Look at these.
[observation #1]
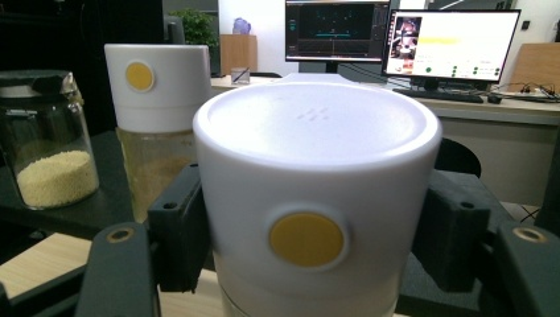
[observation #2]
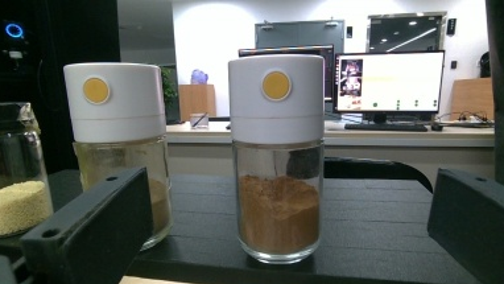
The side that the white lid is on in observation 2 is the left.
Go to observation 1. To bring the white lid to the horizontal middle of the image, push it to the right.
